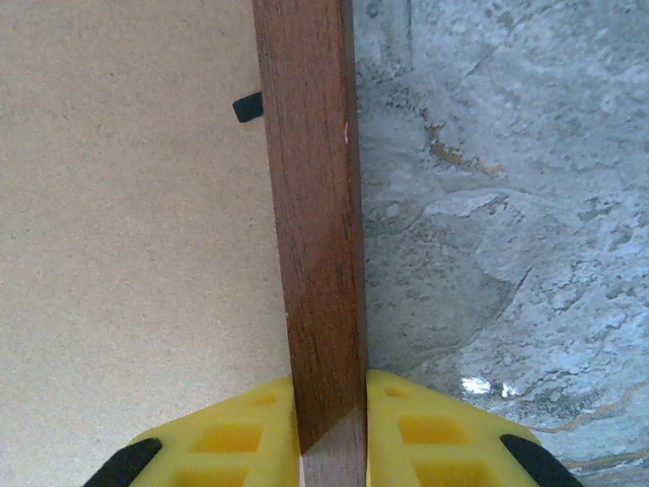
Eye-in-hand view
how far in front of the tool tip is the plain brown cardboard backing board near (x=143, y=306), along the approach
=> 1.7 cm
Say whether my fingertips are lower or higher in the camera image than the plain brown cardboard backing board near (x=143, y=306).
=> Lower
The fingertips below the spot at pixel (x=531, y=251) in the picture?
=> Yes
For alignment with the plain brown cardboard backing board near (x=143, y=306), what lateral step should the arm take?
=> Left 4.9 cm
